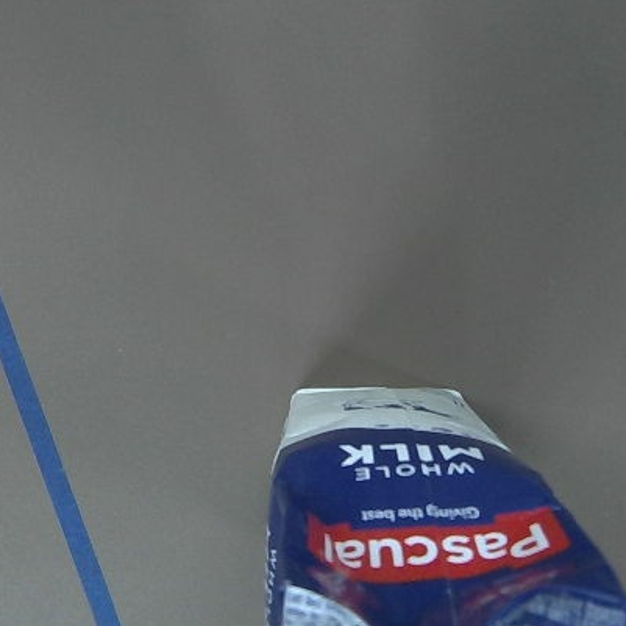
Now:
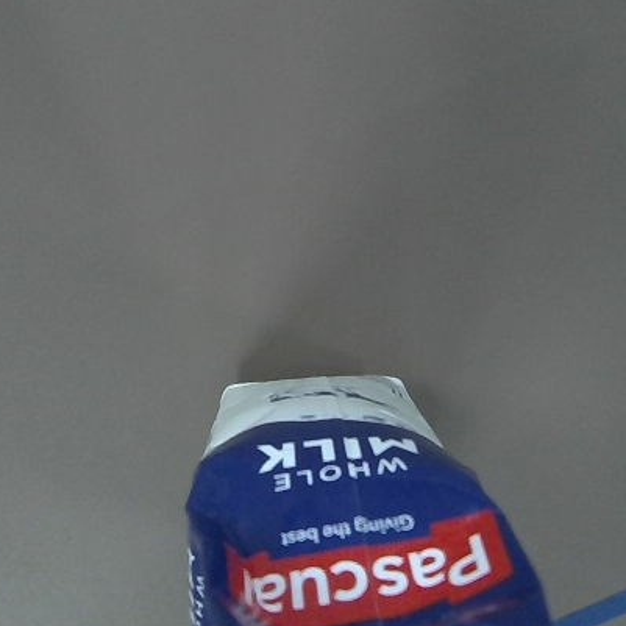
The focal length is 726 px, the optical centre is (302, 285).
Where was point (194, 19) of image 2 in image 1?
[335, 5]
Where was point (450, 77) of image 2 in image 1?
[582, 60]
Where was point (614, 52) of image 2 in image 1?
out of view
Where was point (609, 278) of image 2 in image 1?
out of view
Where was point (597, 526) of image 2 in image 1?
out of view
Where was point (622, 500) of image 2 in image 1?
out of view
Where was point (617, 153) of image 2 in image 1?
out of view
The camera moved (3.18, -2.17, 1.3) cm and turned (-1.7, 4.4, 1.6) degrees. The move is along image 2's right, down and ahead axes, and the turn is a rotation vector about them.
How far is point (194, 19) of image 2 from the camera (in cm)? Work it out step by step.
Same point in image 1: (335, 5)
Lens distortion: small
Without the rotation = (335, 5) rotated by (1.7, -4.4, -1.6) degrees = (271, -20)
Disparity in x = 271 - 194 = 77 px
Pixels from centre = 271 - 302 = -31 px
Depth = (focal length * move right - pixels from centre * move ahead) / disparity = (726 * 3.18 - (-31) * 1.3) / 77 = (2308.68 - (-40.3)) / 77 = 2348.98 / 77 = 30.5 cm
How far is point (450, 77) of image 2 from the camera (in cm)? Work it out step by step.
Same point in image 1: (582, 60)
Lens distortion: small
Without the rotation = (582, 60) rotated by (1.7, -4.4, -1.6) degrees = (516, 35)
Disparity in x = 516 - 450 = 66 px
Pixels from centre = 516 - 302 = 214 px
Depth = (focal length * move right - pixels from centre * move ahead) / disparity = (726 * 3.18 - 214 * 1.3) / 66 = (2308.68 - 278.2) / 66 = 2030.48 / 66 = 30.8 cm
